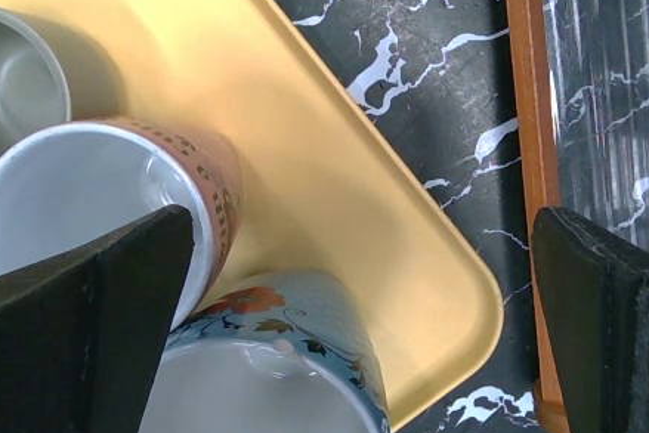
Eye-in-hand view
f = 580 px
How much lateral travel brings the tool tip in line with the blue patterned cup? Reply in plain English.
It comes to 0.044 m left.
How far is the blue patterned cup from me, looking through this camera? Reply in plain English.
Roughly 0.234 m.
